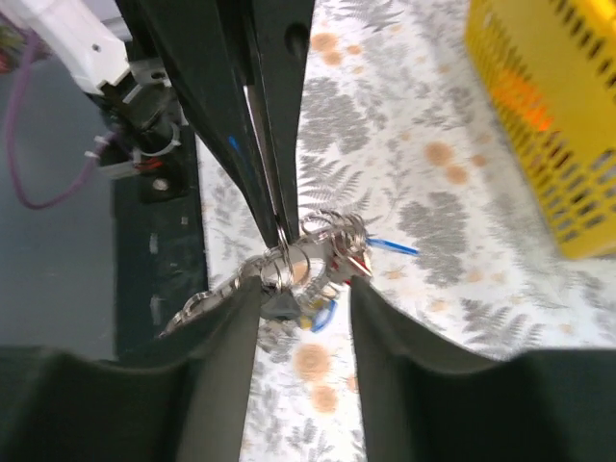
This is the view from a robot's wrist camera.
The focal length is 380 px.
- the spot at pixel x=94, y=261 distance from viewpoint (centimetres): 51.2
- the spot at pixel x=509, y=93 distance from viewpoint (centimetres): 48.2
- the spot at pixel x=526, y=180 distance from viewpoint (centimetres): 49.0
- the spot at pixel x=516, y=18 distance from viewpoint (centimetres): 42.5
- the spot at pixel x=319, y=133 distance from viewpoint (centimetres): 55.7
